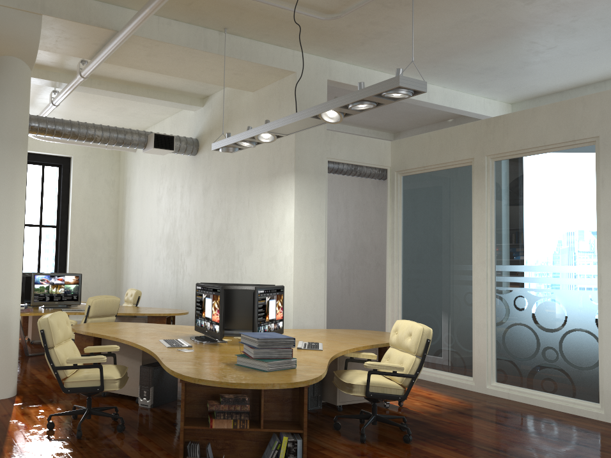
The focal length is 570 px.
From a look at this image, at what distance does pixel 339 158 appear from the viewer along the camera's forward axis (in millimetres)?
8238

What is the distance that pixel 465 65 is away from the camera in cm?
869

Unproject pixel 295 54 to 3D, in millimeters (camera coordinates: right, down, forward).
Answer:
(-143, -2375, 7835)

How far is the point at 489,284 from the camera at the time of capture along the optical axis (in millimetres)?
7529

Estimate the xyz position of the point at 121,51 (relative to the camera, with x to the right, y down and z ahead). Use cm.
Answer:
(-229, -223, 682)

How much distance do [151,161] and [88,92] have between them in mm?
2877

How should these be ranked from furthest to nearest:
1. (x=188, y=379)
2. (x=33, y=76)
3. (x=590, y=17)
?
(x=33, y=76), (x=590, y=17), (x=188, y=379)

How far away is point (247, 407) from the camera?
384 centimetres

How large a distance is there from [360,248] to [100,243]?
605 cm

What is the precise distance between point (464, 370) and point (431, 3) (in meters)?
4.51

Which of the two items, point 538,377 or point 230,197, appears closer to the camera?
point 538,377

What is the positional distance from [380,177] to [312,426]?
8.11 m

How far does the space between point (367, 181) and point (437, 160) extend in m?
5.20

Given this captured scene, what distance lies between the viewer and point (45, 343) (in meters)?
4.48

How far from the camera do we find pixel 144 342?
5124mm

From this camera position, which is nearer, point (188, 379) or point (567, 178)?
point (188, 379)

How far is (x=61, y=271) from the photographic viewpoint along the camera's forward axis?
12.4m

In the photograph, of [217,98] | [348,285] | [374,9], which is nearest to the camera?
[374,9]

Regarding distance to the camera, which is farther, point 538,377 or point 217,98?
point 217,98

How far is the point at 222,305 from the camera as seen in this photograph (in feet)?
17.1

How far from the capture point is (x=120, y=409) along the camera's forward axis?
5.50m

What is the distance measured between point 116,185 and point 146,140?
167 inches

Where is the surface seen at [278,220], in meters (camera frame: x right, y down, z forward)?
(-0.37, -0.12, 7.95)
